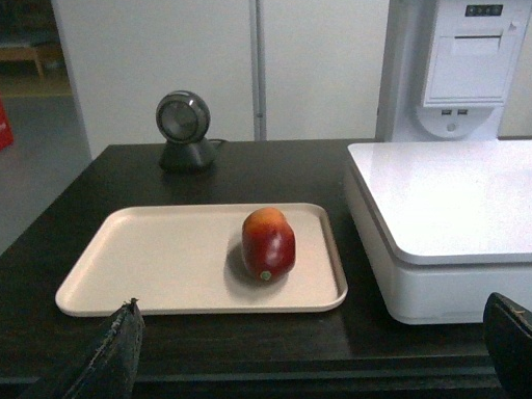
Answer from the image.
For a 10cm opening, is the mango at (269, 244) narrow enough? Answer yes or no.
Yes
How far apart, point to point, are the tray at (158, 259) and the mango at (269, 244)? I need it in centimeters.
Approximately 15.0cm
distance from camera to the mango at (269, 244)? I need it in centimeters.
Approximately 43.1cm
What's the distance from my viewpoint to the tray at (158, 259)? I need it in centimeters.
Approximately 49.8cm
